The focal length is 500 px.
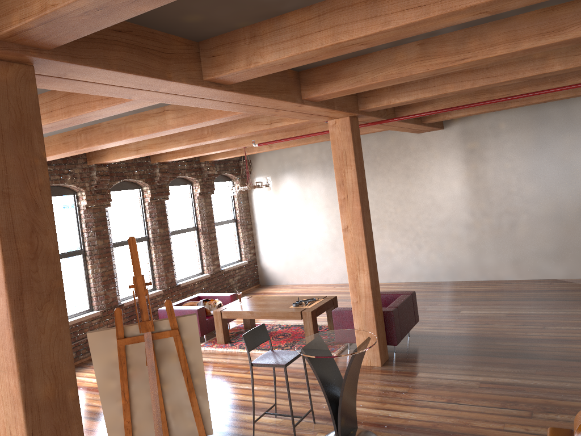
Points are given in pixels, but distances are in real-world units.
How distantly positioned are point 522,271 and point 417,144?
3.19m

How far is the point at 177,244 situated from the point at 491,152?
6.51 meters

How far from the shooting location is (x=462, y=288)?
9.58 metres

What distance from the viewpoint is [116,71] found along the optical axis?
2.81 meters

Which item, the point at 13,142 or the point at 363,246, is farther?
the point at 363,246

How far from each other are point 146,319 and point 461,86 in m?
4.05

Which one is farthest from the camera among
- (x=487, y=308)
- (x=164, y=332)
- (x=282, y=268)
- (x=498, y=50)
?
(x=282, y=268)

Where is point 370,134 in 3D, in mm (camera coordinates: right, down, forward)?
(1724, -1308, 10873)

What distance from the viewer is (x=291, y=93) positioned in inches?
181

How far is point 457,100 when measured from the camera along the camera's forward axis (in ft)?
22.5

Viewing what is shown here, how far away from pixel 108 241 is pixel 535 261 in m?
7.81

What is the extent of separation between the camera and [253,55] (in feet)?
10.7

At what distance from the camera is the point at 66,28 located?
218cm

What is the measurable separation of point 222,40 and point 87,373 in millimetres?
5963

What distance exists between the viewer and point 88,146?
20.4 ft

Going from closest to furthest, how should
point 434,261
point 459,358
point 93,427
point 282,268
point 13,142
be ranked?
point 13,142
point 93,427
point 459,358
point 434,261
point 282,268

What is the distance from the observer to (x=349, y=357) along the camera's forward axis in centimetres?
660

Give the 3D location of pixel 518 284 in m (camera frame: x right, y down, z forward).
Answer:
(4.22, 1.66, 9.32)

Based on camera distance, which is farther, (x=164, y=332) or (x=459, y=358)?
(x=459, y=358)

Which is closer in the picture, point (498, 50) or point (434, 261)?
point (498, 50)

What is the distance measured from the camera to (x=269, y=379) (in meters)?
6.21

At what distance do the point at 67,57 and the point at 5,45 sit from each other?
319mm

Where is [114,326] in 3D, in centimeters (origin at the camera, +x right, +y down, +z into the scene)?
(-301, 224, 859)
